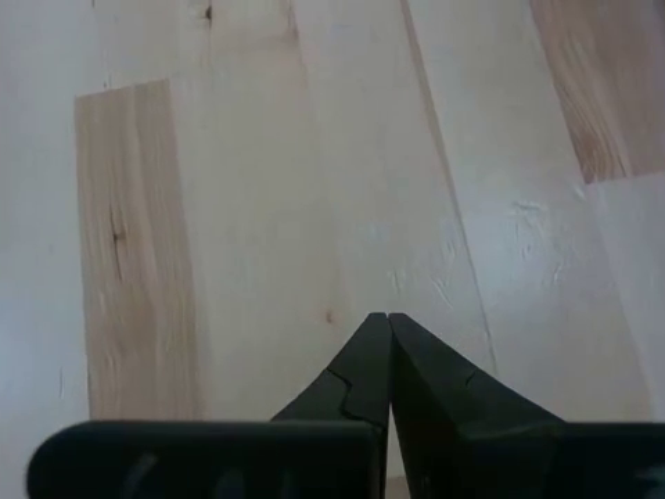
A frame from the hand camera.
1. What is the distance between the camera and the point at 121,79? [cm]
17.5
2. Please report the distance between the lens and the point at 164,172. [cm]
16.5
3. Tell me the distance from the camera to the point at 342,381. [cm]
6.9
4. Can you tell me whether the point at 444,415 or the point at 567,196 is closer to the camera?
point at 444,415
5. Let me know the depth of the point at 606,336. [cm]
13.9
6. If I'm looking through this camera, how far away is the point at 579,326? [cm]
14.1
